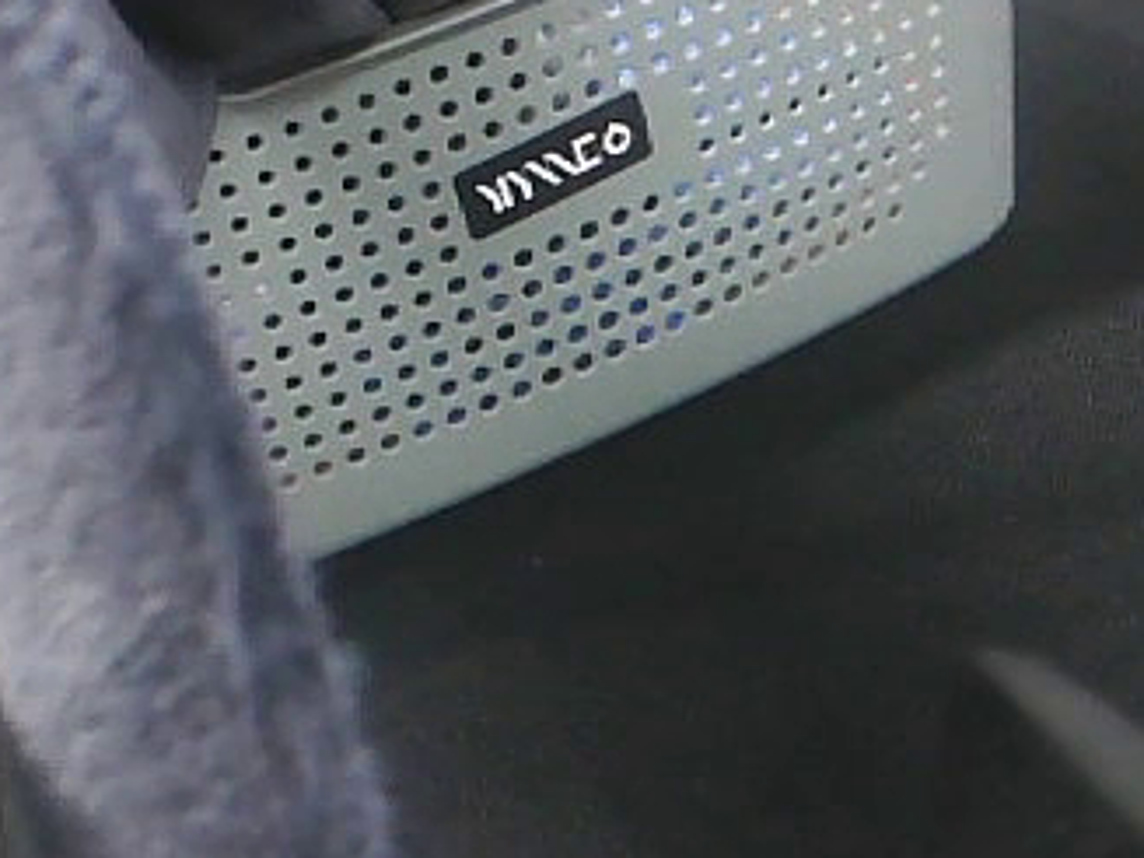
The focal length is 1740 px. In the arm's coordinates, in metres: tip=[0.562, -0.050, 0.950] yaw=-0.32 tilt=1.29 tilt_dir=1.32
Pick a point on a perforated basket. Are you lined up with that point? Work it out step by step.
Perforated basket: at (673, 176)
Spot straight below the gripper: below the picture
Error right in the picture: about 0.030 m
Error up in the picture: about 0.332 m
Picture right, in the arm's axes = (cos(yaw), sin(yaw)) = (cos(-0.32), sin(-0.32)) = (0.949, -0.315)
Picture up, in the arm's axes = (-sin(yaw), cos(yaw)) = (0.315, 0.949)
Move = error right * picture right + error up * picture up = 0.030 * (0.949, -0.315) + 0.332 * (0.315, 0.949) = (0.133, 0.306) m
Target = tip + move = (0.562, -0.050) + (0.133, 0.306) = (0.695, 0.256) m
Length of the move = sqrt(0.133^2 + 0.306^2) = 0.334 m
Lined up (within 0.02 m)? 0.334 >= 0.02, so no
